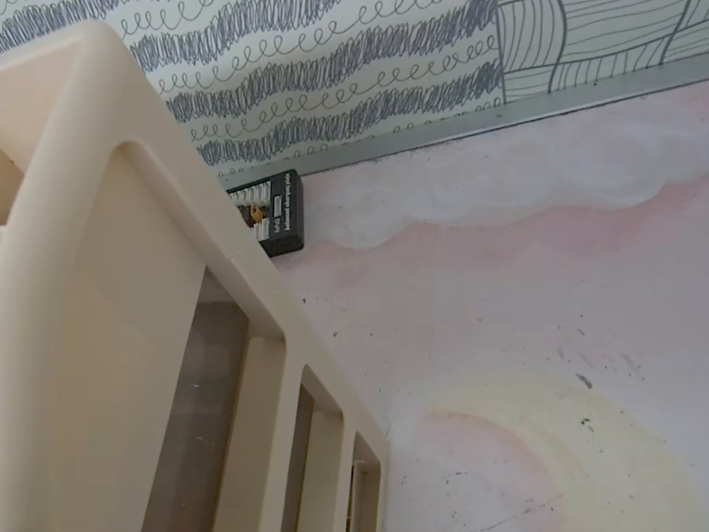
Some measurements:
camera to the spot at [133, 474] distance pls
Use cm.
Approx. 12.3 centimeters
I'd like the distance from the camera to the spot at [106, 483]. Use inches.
Approx. 4.5 inches
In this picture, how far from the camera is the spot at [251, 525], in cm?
Approx. 17.1 centimeters
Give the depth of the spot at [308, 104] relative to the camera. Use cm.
Approx. 48.4 centimeters
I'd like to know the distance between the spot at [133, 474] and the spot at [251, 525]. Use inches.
Approx. 2.4 inches
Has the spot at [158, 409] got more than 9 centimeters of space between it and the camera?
Yep
